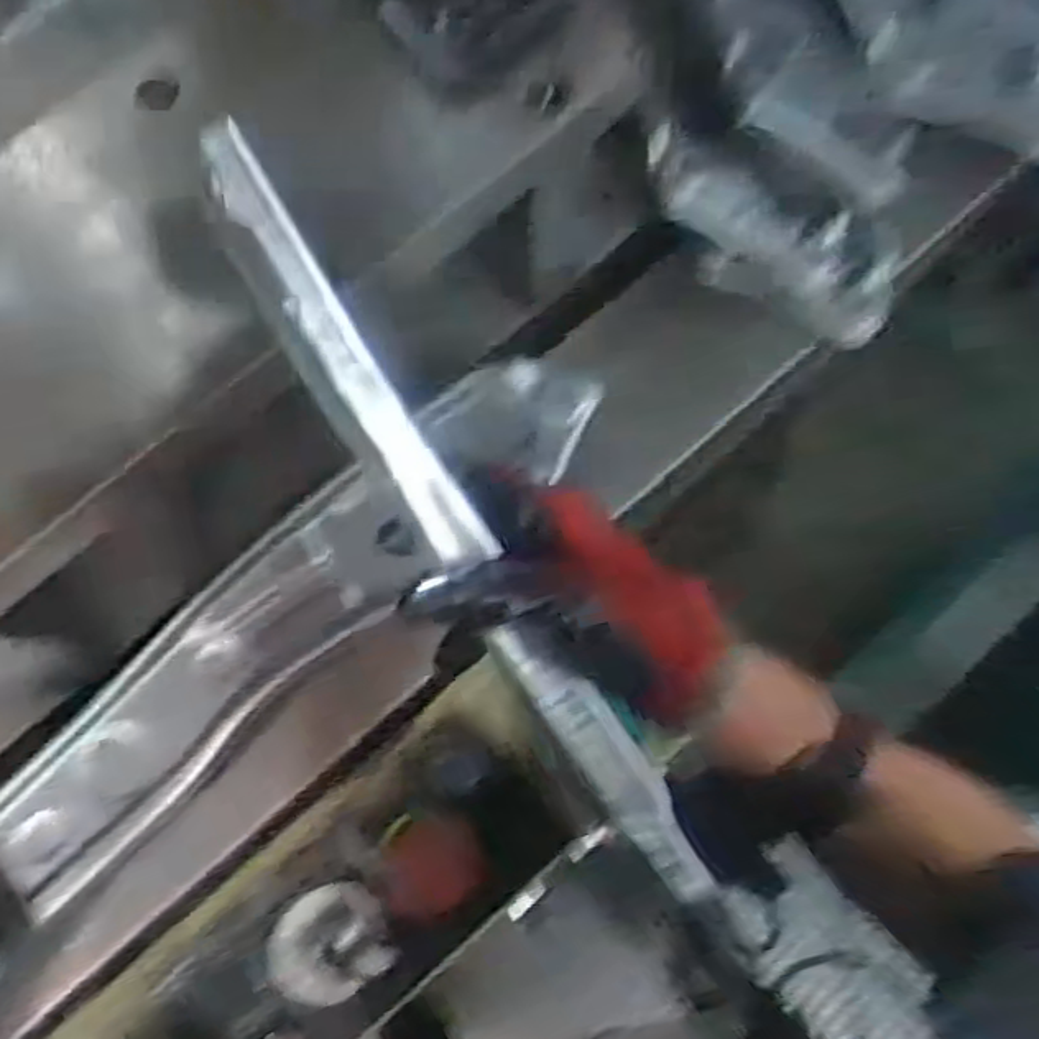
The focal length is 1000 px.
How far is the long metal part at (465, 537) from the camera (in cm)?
39.6
